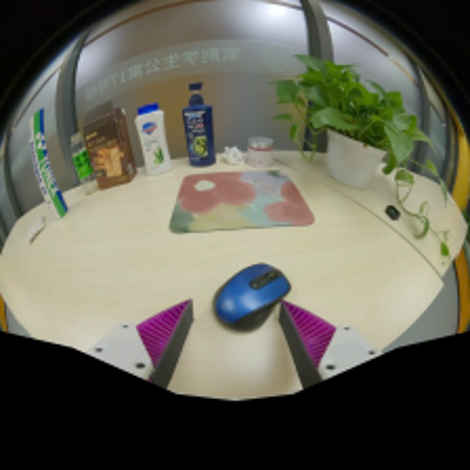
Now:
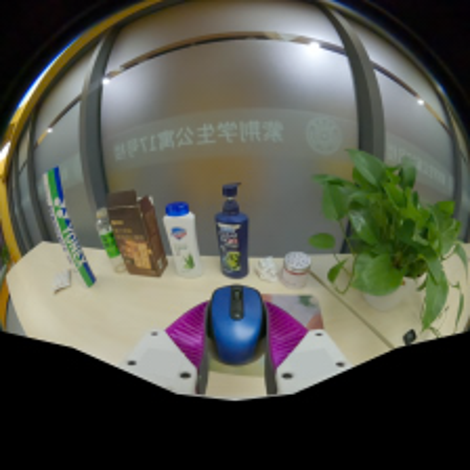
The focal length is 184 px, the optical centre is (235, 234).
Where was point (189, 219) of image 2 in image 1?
[159, 114]
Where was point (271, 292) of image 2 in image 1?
[240, 171]
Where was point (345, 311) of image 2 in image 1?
[316, 183]
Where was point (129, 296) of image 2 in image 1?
[101, 205]
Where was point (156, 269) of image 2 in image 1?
[126, 173]
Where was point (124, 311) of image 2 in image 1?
[97, 216]
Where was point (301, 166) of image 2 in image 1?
[256, 78]
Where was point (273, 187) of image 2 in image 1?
[233, 95]
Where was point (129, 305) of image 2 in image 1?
[101, 210]
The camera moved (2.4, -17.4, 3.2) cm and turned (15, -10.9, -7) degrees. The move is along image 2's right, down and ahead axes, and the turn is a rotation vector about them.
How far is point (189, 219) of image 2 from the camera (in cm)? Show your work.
Same point in image 1: (159, 114)
Lens distortion: too large to triangulate
Estimated depth ~ 41.2 cm
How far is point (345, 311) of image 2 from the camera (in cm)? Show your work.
Same point in image 1: (316, 183)
Lens distortion: too large to triangulate
Estimated depth ~ 34.7 cm
